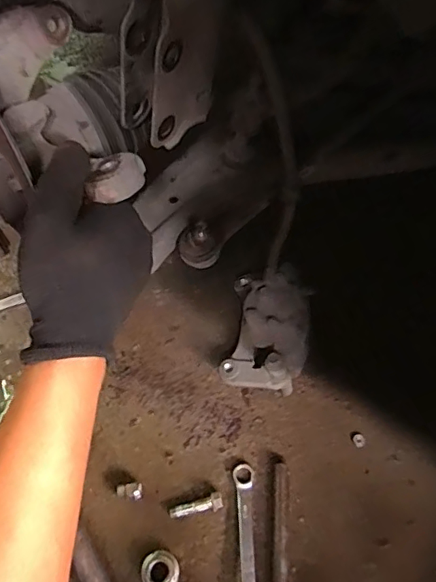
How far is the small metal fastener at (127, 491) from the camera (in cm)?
59.9
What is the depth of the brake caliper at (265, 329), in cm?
63.3
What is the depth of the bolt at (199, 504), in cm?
59.2
